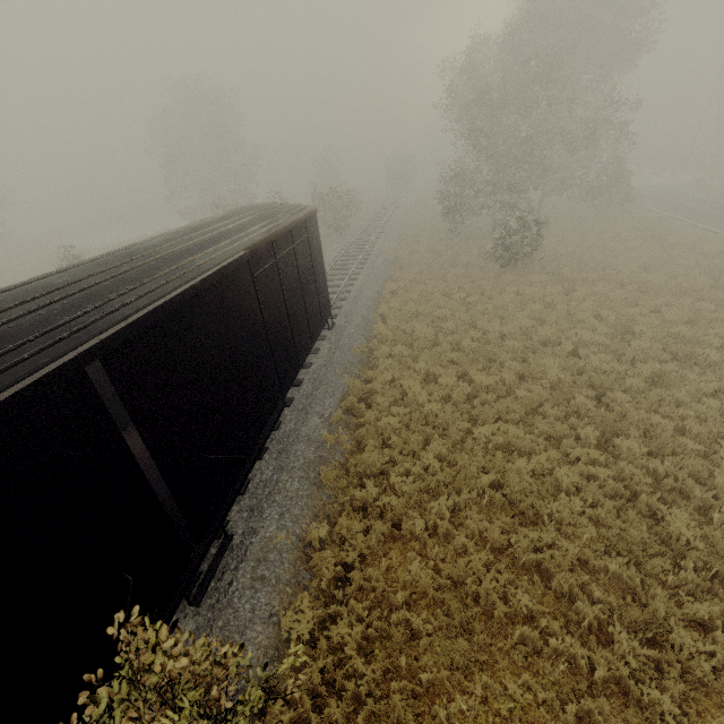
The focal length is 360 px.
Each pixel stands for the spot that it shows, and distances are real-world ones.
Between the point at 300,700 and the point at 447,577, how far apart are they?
116 inches

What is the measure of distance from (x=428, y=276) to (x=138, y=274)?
1711 cm

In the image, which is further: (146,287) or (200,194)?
(200,194)

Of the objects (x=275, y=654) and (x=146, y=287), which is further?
(x=275, y=654)

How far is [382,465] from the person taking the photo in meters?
8.84

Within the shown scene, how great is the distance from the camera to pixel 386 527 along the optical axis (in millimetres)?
6996

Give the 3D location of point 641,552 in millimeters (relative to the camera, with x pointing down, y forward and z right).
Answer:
(3392, 6441, 4982)

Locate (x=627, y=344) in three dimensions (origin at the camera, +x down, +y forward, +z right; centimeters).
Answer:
(-60, 1248, 914)

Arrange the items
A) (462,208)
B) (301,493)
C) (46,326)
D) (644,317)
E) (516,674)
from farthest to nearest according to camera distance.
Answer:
1. (462,208)
2. (644,317)
3. (301,493)
4. (516,674)
5. (46,326)

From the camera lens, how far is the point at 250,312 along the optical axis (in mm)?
7238

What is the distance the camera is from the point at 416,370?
481 inches

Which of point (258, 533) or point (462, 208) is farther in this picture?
point (462, 208)

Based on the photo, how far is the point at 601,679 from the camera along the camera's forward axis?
5.08 m

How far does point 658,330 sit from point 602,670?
36.4ft

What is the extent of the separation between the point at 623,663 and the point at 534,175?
24.9 meters

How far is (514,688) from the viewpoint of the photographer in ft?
16.4

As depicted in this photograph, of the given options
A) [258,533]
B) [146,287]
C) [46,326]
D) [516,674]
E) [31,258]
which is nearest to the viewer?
[46,326]

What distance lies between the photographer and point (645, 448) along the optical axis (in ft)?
26.4

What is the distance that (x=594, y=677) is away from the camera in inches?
197

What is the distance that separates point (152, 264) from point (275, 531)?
5.38 metres

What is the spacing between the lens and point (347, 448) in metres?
9.43

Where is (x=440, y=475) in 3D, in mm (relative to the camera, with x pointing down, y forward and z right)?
(2525, 8039, 1746)

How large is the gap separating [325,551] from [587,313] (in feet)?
43.3
